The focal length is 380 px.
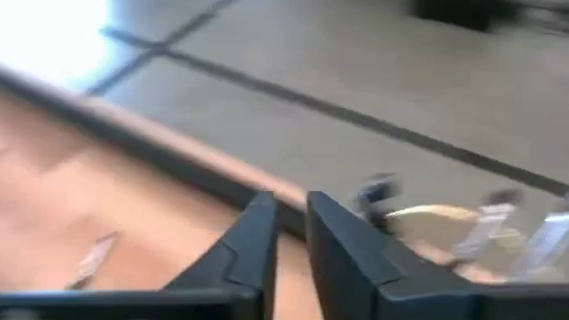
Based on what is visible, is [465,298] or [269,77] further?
[269,77]

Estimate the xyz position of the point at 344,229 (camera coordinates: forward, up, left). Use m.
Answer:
(0.082, -0.014, -0.012)

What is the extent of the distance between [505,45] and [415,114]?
2.797 feet

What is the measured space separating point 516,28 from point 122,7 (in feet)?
7.632

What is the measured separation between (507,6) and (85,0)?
2.542 metres

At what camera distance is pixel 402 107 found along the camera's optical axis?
5.626 feet

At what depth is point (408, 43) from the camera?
2.071 meters

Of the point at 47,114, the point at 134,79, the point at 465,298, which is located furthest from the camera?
the point at 134,79

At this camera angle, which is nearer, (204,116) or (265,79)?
(204,116)

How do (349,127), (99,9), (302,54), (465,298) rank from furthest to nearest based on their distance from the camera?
(99,9) > (302,54) > (349,127) > (465,298)

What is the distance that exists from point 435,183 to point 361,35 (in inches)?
40.88

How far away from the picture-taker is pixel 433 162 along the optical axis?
1501mm

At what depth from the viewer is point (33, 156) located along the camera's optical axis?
1.039 feet

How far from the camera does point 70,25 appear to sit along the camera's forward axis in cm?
208.3

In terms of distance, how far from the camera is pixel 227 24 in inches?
84.39

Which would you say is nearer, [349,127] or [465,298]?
[465,298]

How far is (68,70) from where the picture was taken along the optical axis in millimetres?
1793

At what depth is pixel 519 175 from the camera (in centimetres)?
147.5

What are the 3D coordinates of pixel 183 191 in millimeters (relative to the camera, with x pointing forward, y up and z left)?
(301, -25, 80)

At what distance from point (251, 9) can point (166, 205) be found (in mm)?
2185

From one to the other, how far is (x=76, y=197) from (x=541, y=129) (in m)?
1.849

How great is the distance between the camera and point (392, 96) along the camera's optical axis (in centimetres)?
175.6

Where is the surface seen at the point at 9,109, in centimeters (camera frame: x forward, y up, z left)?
(35.6, 4.9, 27.0)
